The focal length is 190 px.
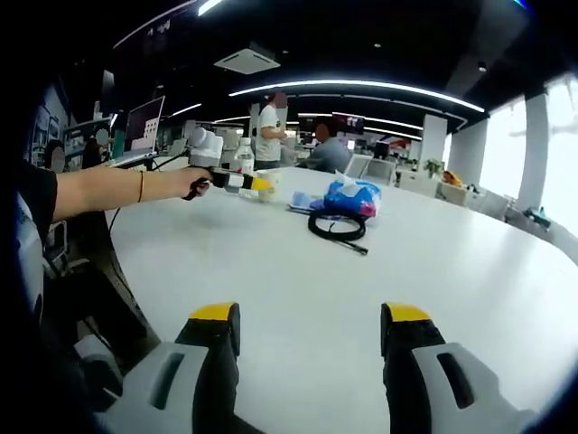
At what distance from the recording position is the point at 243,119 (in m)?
4.99

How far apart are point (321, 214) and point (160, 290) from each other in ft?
1.21

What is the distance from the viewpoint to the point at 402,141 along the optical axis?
4.95 m

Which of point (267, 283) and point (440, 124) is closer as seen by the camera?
point (267, 283)

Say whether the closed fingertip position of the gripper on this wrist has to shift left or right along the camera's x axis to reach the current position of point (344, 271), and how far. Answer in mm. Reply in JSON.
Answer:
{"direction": "right", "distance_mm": 44}

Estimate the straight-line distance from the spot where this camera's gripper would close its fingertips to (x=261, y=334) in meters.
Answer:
0.08

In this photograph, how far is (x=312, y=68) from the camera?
3.16 metres

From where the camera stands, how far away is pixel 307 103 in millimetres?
5203

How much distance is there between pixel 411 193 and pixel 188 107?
21.060 ft

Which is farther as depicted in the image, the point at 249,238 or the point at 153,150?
the point at 153,150

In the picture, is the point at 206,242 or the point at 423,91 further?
the point at 423,91

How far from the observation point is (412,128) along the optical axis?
4710 mm

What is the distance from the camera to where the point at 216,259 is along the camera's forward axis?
26.0 cm

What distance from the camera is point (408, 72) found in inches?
96.74

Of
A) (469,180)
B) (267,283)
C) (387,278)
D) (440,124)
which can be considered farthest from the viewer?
(440,124)

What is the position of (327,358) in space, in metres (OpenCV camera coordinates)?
(0.019, 0.125, 0.141)

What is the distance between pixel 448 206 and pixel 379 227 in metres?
0.71

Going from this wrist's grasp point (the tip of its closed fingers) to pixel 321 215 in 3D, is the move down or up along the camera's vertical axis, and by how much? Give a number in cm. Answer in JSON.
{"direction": "up", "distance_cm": 6.7}

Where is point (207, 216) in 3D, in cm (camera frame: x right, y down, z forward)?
(-22.8, -0.9, 40.0)

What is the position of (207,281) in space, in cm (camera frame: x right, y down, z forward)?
(-12.7, 7.9, 21.4)

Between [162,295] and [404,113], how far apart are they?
6.35 metres

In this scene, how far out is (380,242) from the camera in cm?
36.8

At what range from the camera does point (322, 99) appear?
16.497 feet

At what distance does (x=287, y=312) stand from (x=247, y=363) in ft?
0.25

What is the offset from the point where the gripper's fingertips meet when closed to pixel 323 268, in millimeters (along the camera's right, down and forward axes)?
(14, 15, 146)

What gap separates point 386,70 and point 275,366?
169.04 inches

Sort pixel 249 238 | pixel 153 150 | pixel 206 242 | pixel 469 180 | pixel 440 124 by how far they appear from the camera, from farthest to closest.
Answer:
pixel 440 124 → pixel 469 180 → pixel 153 150 → pixel 249 238 → pixel 206 242
